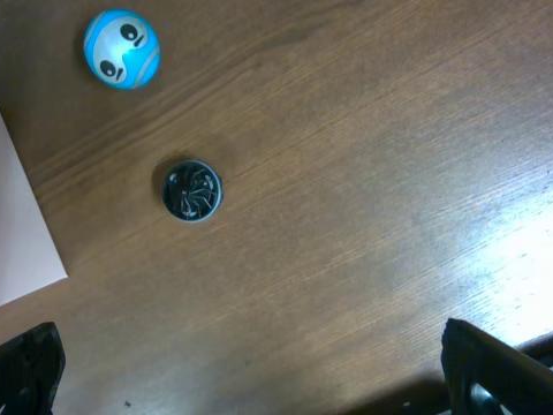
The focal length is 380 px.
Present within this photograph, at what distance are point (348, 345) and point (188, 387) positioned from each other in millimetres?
159

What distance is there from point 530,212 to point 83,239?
0.39 m

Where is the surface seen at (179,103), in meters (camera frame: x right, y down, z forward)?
(-0.088, -0.093, 0.328)

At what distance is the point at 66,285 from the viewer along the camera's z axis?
355 mm

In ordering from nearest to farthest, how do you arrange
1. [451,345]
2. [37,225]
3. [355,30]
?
[451,345]
[355,30]
[37,225]

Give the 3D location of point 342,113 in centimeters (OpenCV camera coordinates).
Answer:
(5.4, -7.8, 31.9)

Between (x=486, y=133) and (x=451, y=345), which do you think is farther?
(x=486, y=133)

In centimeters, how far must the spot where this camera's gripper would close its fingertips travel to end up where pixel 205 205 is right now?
22.7

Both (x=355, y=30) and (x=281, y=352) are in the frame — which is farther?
(x=281, y=352)

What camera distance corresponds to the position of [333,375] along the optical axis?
343 mm

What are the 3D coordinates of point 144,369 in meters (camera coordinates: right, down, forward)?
(-0.130, 0.160, 0.357)

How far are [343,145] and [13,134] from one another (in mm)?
317

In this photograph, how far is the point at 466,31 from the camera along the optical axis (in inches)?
12.03

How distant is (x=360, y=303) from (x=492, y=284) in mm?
108

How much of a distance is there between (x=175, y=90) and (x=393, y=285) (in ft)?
0.84

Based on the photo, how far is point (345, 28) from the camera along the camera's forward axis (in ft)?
1.02

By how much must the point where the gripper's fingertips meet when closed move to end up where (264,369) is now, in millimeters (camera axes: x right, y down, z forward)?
(-3, 116, 253)

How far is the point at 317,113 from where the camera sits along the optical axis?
0.32m

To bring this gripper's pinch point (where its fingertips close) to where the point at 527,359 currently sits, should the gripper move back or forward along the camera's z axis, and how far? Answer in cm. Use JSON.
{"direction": "back", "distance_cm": 1.9}

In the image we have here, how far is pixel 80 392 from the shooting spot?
1.201ft

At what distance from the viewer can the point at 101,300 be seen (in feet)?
1.16

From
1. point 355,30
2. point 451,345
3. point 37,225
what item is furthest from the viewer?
point 37,225

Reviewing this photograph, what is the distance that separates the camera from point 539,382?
0.07 m

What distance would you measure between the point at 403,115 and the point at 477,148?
2.49 inches

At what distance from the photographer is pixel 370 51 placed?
0.31 m

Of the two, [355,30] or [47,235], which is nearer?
[355,30]

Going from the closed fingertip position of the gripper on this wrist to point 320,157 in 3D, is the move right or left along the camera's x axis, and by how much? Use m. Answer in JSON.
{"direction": "right", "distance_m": 0.046}
